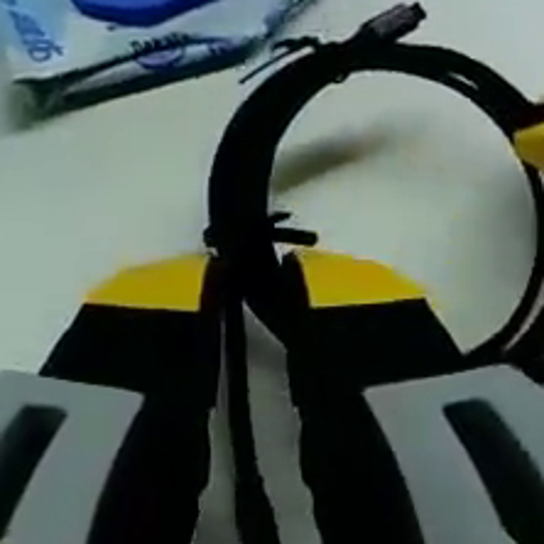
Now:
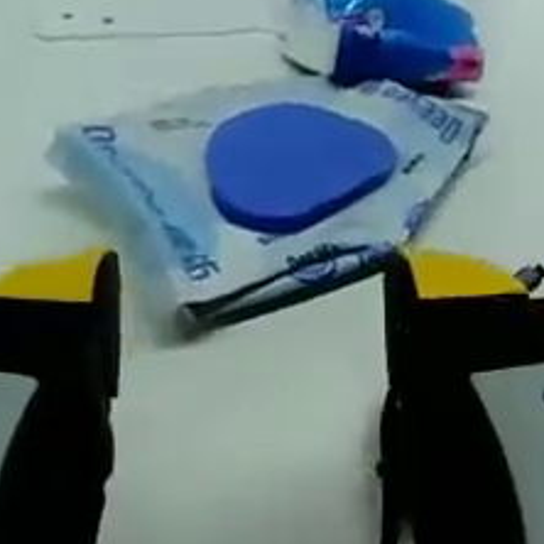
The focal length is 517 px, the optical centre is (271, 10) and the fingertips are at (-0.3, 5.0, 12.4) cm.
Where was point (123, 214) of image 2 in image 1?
out of view
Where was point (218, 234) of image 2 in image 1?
[68, 23]
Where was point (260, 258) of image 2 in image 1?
[105, 42]
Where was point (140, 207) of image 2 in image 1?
out of view
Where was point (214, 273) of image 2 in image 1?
[57, 56]
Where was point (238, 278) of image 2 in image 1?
[80, 59]
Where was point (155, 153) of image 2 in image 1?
out of view
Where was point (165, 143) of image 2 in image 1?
out of view
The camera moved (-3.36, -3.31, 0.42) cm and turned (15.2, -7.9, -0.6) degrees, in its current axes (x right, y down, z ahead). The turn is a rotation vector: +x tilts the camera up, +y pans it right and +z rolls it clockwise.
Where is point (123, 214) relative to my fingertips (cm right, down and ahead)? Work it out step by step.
Match in image 1: out of view, so can't triangulate
Estimated depth ~ 18.5 cm
Right of the camera ~ -5.8 cm
Down from the camera ~ 8.0 cm
From the fingertips = (right, down, depth) - fingertips = (-5.8, 8.0, 18.5) - (-0.3, 5.0, 12.4) = (-5.5, 3.0, 6.1) cm
Between the fingers? no
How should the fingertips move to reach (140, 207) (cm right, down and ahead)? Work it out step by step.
Match in image 1: out of view, so can't triangulate
Estimated depth ~ 18.7 cm
Right of the camera ~ -5.1 cm
Down from the camera ~ 7.7 cm
From the fingertips = (right, down, depth) - fingertips = (-5.1, 7.7, 18.7) - (-0.3, 5.0, 12.4) = (-4.8, 2.7, 6.3) cm
Between the fingers? no
